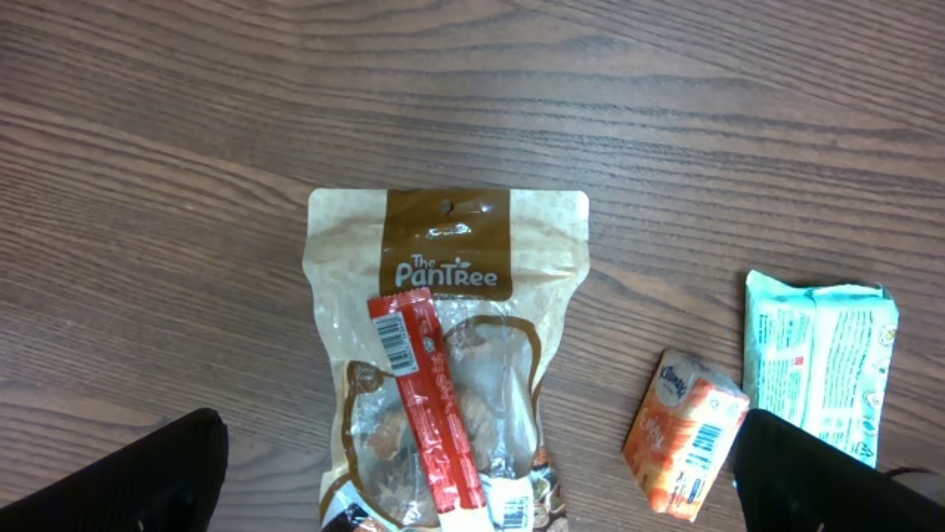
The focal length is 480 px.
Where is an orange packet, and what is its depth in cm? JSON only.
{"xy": [694, 408], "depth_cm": 24.1}
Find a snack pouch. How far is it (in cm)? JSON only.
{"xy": [818, 330], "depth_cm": 25.9}
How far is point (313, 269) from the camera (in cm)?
26.0
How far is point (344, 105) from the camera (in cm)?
26.3
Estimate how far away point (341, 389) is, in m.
0.28
